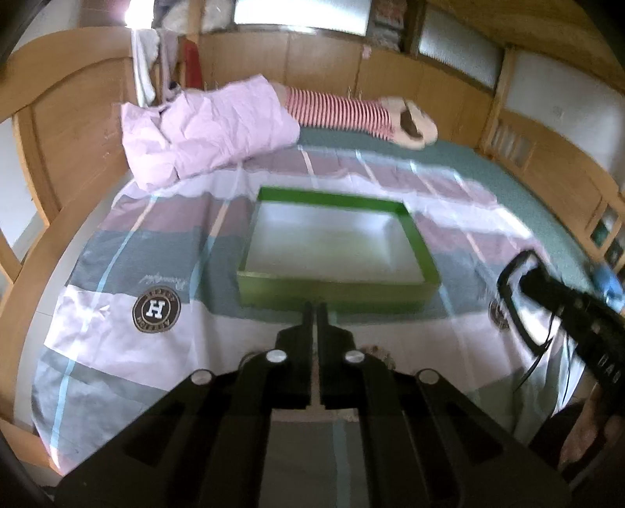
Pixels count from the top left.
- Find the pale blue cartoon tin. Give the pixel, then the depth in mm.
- No pale blue cartoon tin visible.
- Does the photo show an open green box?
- Yes.
